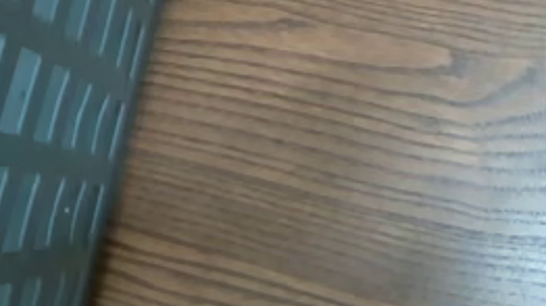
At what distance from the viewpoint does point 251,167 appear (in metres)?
0.333

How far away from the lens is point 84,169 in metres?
0.287

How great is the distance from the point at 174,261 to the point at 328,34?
5.27 inches

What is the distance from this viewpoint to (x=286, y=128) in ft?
1.090

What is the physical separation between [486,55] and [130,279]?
203 millimetres

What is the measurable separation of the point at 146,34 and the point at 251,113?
0.213 feet

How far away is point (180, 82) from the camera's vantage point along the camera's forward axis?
345 millimetres

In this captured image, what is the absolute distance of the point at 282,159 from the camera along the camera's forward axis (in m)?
0.331

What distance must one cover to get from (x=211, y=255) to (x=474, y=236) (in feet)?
0.403

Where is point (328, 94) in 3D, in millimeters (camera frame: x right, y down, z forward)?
(27, -29, 330)

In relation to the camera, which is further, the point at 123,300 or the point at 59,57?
the point at 123,300

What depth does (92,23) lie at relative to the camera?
0.265 m

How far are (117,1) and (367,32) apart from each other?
0.399ft

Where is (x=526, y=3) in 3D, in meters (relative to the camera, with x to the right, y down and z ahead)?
(0.122, -0.072, 0.317)

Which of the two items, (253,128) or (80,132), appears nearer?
(80,132)

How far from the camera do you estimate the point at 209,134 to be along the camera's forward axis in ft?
1.113

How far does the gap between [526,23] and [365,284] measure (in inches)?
5.68

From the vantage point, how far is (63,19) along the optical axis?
240 mm

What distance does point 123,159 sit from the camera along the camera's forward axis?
34.0cm

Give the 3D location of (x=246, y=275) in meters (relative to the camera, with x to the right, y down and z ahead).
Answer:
(-0.012, 0.057, 0.328)

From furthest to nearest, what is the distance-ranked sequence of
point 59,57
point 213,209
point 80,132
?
point 213,209 → point 80,132 → point 59,57

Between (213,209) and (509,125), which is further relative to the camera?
(213,209)

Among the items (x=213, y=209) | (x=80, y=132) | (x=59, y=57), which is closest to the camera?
(x=59, y=57)
